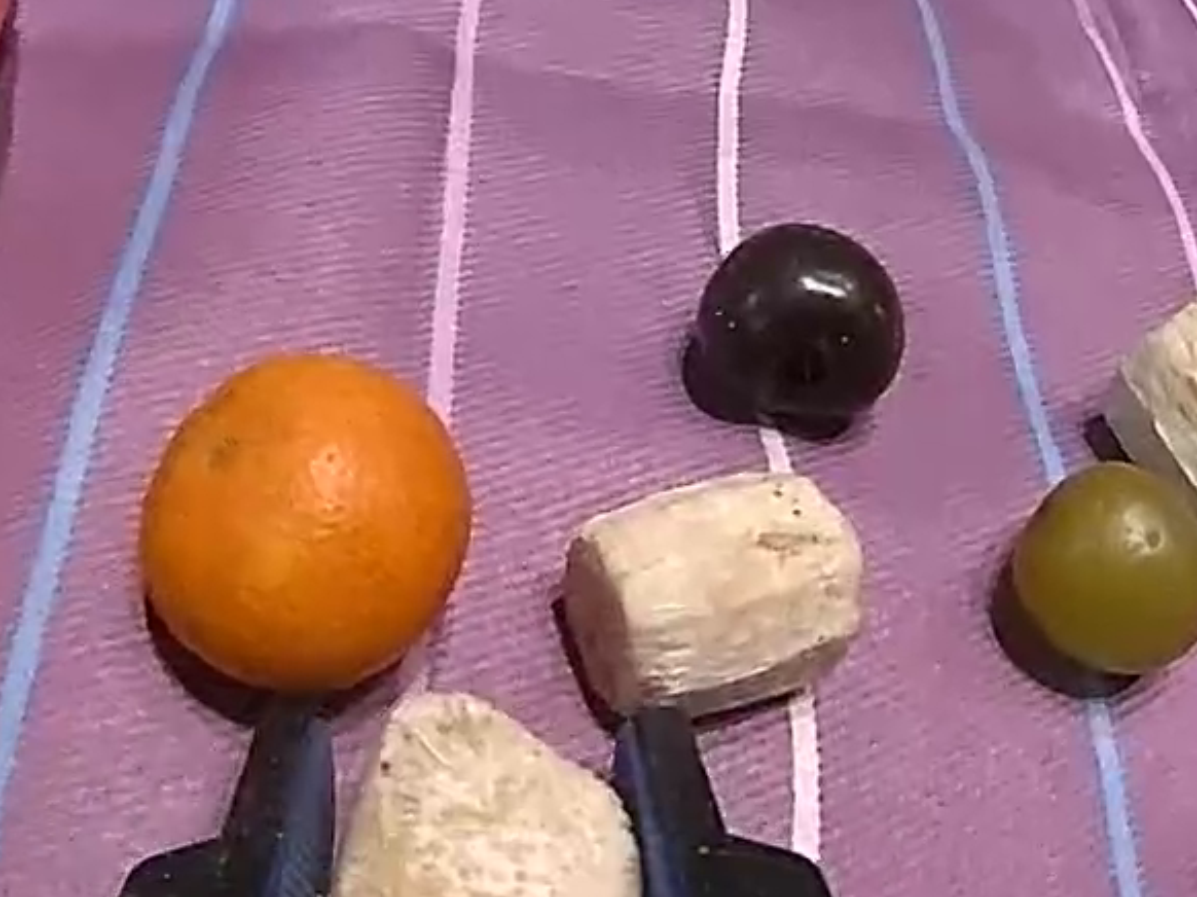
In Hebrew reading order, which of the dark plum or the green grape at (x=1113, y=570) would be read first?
The green grape.
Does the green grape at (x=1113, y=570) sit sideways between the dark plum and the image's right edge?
Yes.
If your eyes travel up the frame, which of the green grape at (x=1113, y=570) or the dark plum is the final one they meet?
The dark plum.
